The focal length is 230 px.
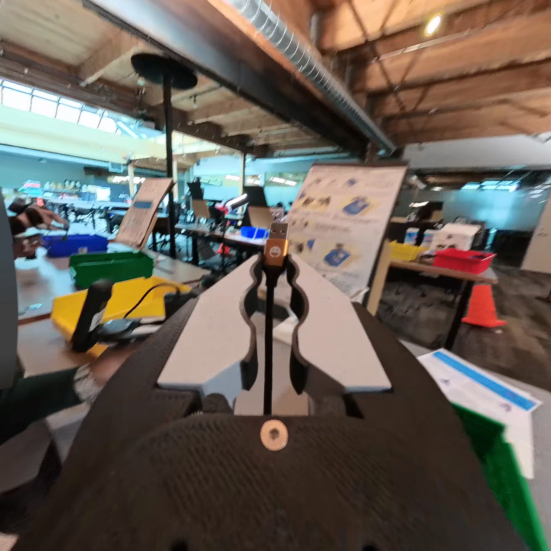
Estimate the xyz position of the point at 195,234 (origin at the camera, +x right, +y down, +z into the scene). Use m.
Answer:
(-1.099, -0.570, 3.180)

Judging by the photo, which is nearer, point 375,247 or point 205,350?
point 205,350

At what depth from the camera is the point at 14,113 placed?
4502 mm

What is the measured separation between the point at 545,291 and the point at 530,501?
578.9cm

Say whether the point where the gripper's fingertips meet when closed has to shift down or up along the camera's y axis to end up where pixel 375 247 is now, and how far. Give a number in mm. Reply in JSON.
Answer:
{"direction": "up", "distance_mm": 53}

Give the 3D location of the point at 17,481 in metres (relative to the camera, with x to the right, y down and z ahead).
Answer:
(-0.533, 0.424, 0.477)

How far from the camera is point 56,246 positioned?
4.336 ft

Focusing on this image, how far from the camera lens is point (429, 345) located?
6.816 feet

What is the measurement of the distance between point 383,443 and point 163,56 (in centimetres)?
201.7

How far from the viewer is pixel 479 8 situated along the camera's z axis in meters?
2.697

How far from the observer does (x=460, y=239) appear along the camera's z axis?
183.0cm

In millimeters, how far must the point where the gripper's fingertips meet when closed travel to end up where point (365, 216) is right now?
532

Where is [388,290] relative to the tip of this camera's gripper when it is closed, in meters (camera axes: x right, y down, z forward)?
(1.708, 0.237, 3.335)

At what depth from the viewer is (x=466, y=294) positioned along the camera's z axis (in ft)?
5.681

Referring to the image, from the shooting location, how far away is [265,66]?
2893 mm

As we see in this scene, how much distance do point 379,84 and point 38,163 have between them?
6.828 metres

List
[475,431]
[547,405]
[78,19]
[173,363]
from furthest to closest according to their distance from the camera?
[78,19], [547,405], [475,431], [173,363]

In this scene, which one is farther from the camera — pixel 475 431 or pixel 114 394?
pixel 475 431

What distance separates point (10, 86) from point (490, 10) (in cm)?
780.0

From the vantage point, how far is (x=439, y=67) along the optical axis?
10.761ft

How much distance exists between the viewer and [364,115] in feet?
13.434

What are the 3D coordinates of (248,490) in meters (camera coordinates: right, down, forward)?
(-0.005, 0.039, 0.042)

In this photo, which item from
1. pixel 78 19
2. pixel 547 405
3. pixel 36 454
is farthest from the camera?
pixel 78 19

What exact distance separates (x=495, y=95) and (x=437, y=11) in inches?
99.47

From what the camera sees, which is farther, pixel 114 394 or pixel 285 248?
pixel 285 248

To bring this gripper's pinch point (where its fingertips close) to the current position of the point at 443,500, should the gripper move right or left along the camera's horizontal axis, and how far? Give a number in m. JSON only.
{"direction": "right", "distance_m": 0.030}

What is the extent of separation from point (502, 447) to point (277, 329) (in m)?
0.525
